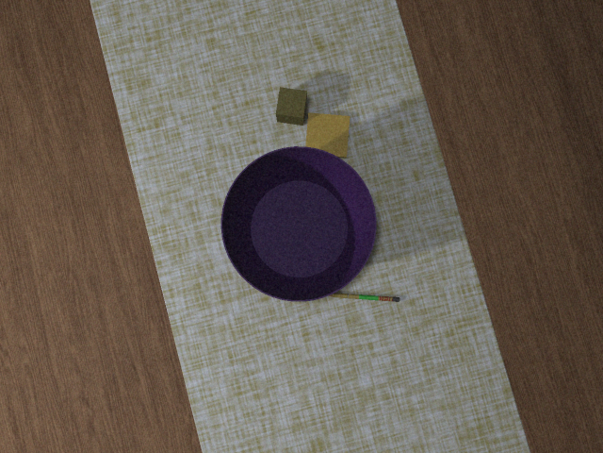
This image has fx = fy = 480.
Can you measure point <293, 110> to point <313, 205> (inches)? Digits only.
6.0
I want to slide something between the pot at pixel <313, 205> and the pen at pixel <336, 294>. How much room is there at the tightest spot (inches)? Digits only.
1.2
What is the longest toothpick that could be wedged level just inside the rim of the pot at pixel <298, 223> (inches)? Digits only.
8.3
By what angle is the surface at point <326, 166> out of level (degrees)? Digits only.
77
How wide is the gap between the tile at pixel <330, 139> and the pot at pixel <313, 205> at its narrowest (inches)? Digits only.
1.5
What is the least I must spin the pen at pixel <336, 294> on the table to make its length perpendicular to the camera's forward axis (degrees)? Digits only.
4
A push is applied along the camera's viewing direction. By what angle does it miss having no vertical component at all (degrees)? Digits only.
86
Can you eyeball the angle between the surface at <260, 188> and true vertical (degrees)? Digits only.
20
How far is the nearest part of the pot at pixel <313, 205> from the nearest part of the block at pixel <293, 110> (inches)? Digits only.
2.9
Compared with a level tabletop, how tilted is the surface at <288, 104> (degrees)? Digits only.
0
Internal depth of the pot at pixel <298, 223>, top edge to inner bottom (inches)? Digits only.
4.4
